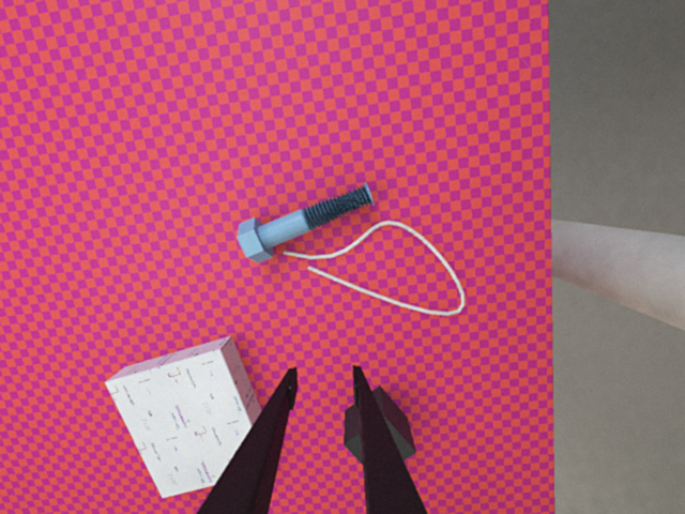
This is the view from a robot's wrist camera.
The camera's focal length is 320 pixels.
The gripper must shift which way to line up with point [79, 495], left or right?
left
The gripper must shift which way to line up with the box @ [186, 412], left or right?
left
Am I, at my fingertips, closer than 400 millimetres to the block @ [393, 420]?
Yep
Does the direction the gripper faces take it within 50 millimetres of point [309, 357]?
Nope
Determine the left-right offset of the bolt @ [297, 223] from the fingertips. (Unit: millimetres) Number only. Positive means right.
-27
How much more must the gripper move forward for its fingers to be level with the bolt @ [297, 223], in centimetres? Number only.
11.9
